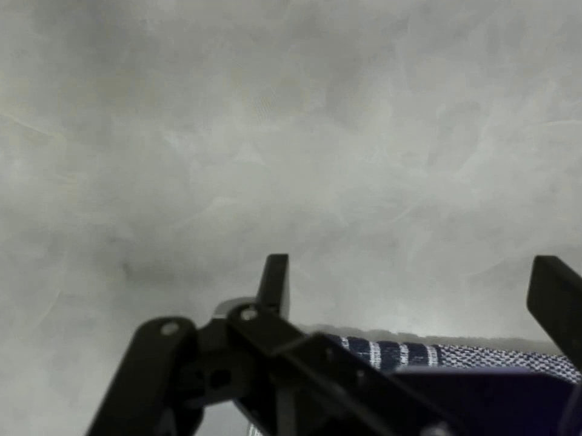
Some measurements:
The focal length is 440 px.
(1) If you stretched a string from point x=444, y=407 straight to point x=514, y=68, how long would it be? [cm] Roughly is fine.
Solution: 26 cm
(2) Camera-to-point x=479, y=352 range? [cm] Roughly is fine.
Solution: 28 cm
(3) nearer the camera? point x=39, y=190 or point x=444, y=407
Solution: Point x=444, y=407
(4) How far does point x=213, y=76 sit from point x=53, y=115? [cm] Roughly is fine.
Solution: 10 cm
(5) For the log: distance between point x=479, y=352 and point x=222, y=36? [cm] Roughly is fine.
Solution: 26 cm
